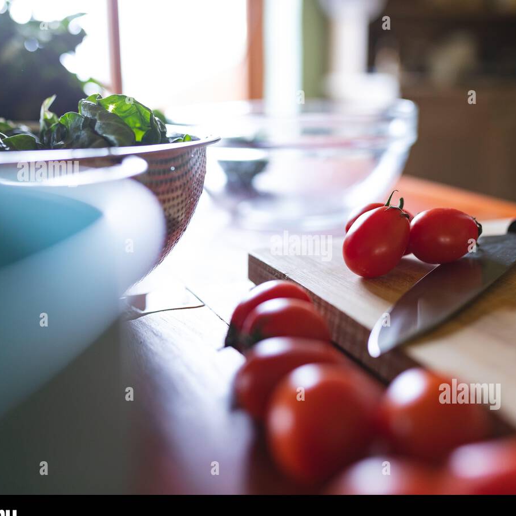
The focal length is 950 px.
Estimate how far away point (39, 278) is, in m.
0.614
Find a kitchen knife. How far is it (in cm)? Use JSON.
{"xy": [479, 266], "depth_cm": 71.6}
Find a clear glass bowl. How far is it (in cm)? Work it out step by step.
Location: (301, 160)
Edge pixels: (208, 164), (408, 150)
Apparent span = √((408 − 208)² + (164 − 150)²) = 200 px
True span ≈ 21.8 cm
Distance from the camera = focal length × true span / apparent span = 950 × 21.8 / 200 = 103.5 cm
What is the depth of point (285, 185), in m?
1.044
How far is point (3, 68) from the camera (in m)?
1.037
